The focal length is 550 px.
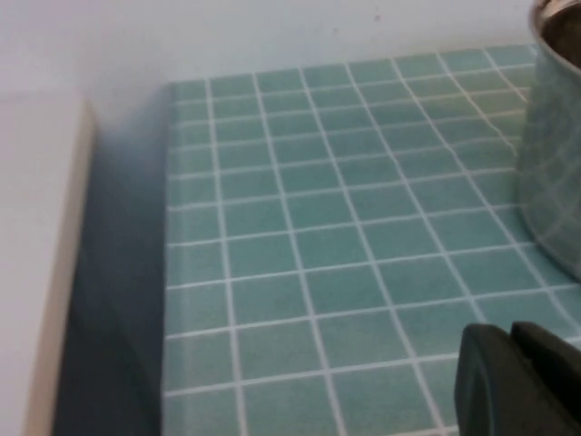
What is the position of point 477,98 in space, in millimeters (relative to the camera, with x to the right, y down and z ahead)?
(180, -120, 521)

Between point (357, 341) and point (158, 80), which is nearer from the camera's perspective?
point (357, 341)

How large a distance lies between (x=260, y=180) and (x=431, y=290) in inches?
6.45

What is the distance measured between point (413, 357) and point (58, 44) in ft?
1.493

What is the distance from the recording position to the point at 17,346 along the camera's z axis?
343 millimetres

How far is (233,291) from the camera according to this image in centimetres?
35.3

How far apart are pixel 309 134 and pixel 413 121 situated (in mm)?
95

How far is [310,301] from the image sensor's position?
0.345m

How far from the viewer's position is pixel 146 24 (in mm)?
542

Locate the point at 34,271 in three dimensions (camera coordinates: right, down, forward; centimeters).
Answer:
(-17.9, 3.3, 39.1)

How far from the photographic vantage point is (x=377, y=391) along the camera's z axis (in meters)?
0.298

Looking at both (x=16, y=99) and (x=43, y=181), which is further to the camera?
(x=16, y=99)

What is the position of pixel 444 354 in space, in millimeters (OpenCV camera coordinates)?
(89, 74, 313)

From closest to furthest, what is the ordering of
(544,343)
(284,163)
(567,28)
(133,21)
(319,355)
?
1. (544,343)
2. (319,355)
3. (567,28)
4. (284,163)
5. (133,21)

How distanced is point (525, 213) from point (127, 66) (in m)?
0.408

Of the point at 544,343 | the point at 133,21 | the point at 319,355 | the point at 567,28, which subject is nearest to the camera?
the point at 544,343

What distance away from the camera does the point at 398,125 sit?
48.9cm

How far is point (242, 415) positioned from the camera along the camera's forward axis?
0.289m

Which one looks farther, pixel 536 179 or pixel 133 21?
pixel 133 21

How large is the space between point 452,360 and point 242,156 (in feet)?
0.792

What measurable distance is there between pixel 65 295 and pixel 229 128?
20.0cm

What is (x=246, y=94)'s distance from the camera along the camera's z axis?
541 millimetres

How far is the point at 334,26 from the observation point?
0.561m
